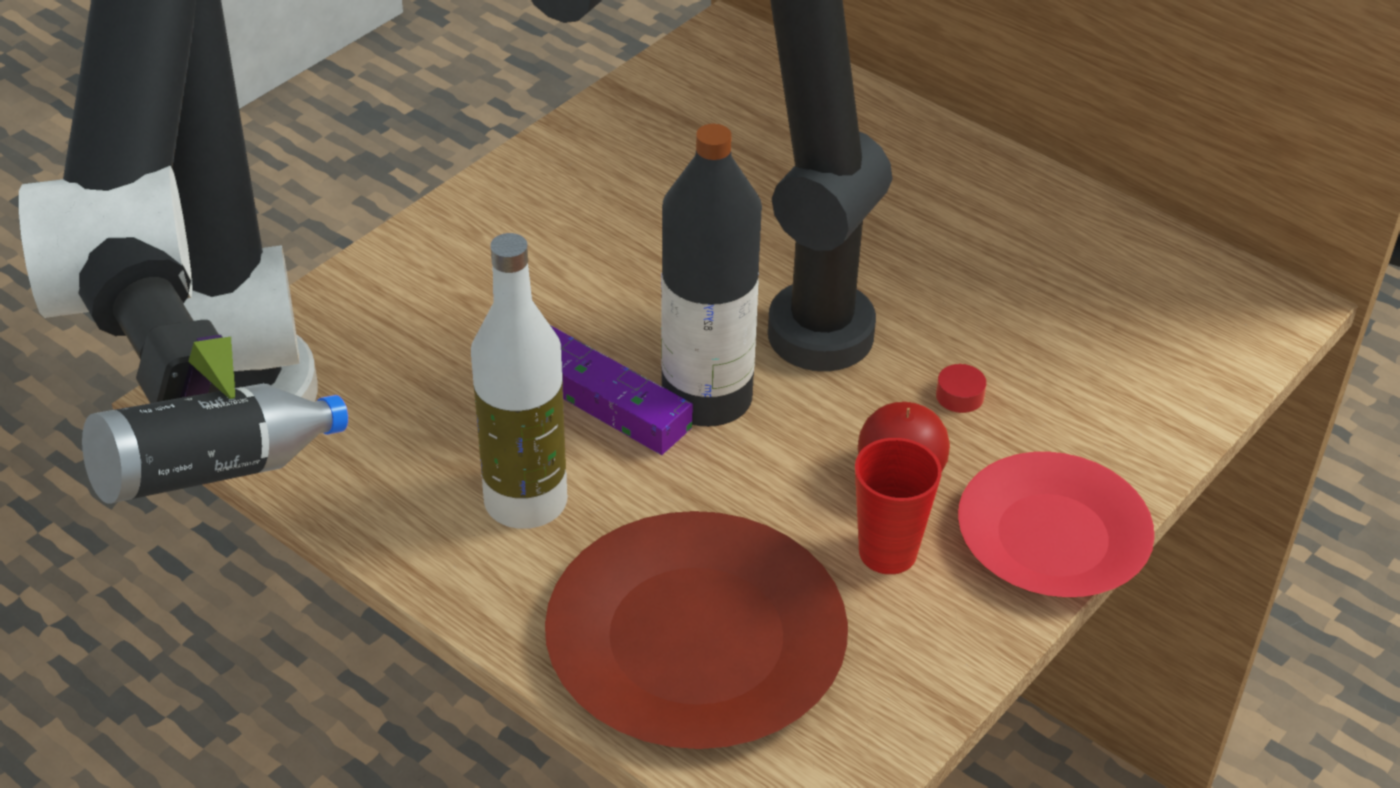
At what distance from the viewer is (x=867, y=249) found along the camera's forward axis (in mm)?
2084

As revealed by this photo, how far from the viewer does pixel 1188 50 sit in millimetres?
2000

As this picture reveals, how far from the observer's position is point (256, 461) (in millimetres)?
1536

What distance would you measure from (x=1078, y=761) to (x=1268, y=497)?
0.59m

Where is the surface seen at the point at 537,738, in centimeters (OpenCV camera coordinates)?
(-22.0, 46.7, 271.4)

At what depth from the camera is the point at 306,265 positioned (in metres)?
3.40

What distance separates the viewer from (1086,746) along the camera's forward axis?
2719 millimetres

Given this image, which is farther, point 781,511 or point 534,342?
point 781,511

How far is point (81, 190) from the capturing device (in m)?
1.62

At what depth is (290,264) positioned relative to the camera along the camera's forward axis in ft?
11.16

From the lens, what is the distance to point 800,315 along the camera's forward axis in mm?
1939

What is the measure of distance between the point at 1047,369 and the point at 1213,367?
0.538ft

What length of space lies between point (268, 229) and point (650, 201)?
150.4 centimetres

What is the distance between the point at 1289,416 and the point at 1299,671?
0.77 metres

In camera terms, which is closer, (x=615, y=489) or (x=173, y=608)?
(x=615, y=489)

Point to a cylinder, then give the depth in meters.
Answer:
(961,388), 1.908 meters

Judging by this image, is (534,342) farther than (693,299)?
No

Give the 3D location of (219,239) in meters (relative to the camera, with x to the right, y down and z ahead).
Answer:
(-0.424, -0.136, 1.769)

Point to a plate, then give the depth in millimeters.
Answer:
[1056, 524], 1809 millimeters
